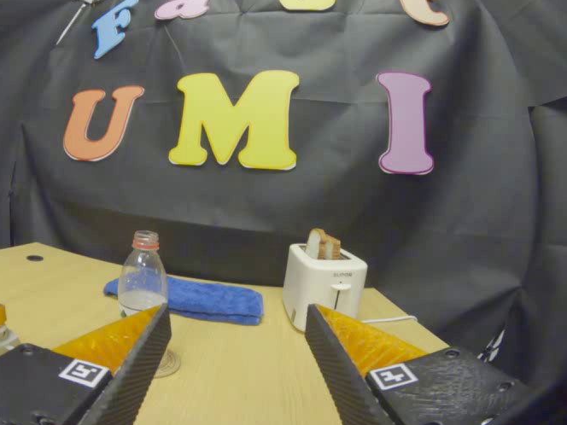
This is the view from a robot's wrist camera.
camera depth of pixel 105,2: 80 centimeters
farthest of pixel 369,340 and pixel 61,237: pixel 61,237
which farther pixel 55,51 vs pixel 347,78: pixel 55,51
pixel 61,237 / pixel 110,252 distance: 27 centimeters
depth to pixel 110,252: 76 centimeters
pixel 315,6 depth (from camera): 70 centimeters
